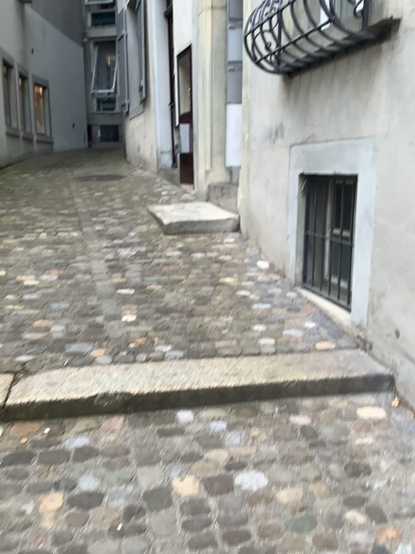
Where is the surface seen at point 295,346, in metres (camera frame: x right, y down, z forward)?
(0.44, 0.35, 2.70)

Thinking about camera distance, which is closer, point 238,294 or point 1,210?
point 238,294

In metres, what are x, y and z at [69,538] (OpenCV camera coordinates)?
(-0.43, 0.81, 1.65)

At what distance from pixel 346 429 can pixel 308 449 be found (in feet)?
0.69

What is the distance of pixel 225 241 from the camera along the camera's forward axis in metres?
4.27

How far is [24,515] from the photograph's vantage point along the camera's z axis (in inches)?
67.7

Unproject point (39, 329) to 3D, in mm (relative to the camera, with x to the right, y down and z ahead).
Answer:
(-872, 270, 2760)

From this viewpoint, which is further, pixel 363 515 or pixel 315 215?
pixel 315 215

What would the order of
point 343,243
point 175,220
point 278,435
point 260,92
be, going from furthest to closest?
1. point 175,220
2. point 260,92
3. point 343,243
4. point 278,435

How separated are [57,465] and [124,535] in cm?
40

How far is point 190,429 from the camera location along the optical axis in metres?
2.15

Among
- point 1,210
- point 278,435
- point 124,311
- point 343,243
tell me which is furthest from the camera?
point 1,210

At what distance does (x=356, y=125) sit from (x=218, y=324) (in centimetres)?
124

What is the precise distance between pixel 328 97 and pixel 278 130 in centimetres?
79

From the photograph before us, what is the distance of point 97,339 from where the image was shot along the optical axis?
2680 millimetres

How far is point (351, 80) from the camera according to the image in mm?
2733

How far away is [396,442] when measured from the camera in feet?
6.96

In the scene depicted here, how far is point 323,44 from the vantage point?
2.63 m

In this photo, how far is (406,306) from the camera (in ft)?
7.75

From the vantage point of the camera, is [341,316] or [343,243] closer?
[341,316]

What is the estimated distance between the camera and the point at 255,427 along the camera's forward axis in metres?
2.18

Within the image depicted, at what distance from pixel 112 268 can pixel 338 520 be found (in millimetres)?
2287

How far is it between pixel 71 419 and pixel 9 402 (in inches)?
11.4
